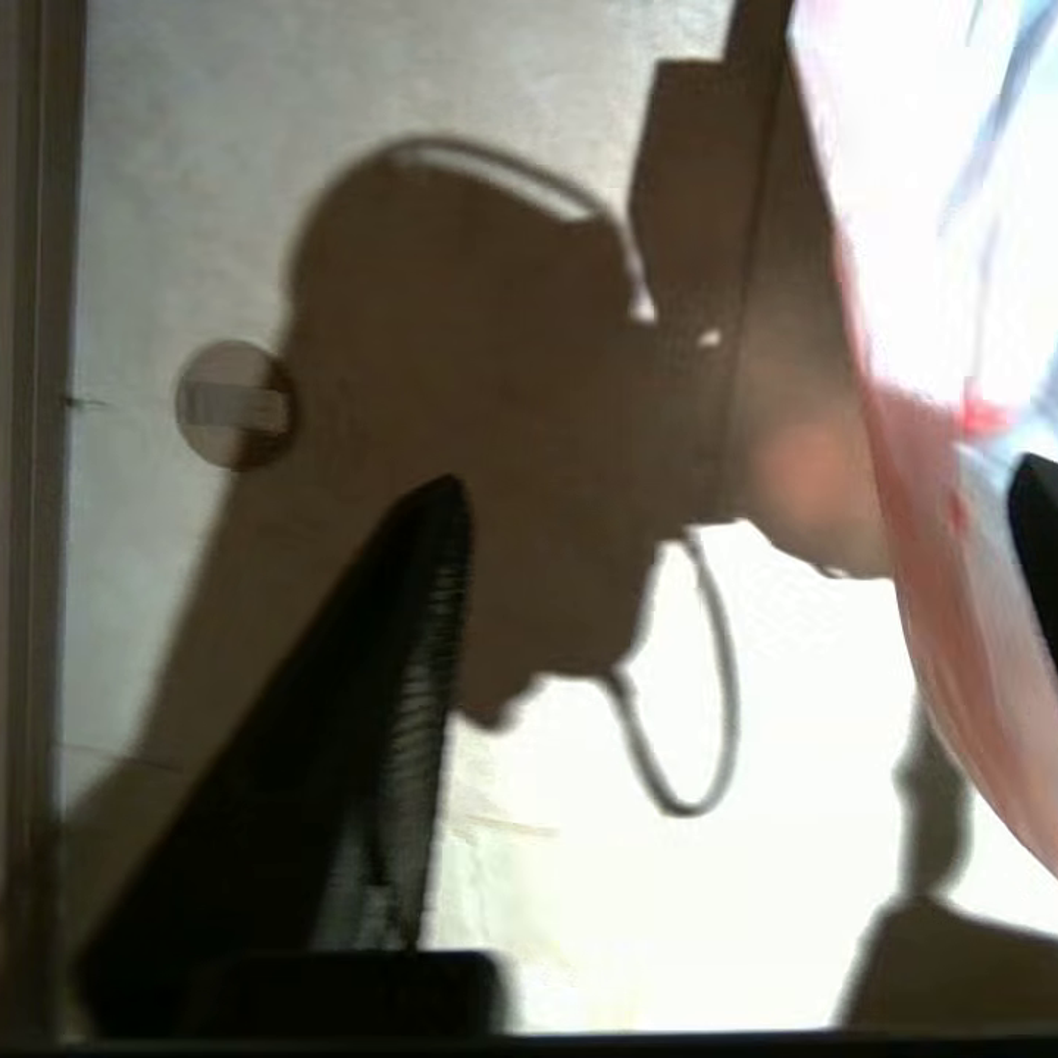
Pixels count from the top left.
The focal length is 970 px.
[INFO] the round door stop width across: 6.0 centimeters
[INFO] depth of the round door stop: 45.8 centimeters
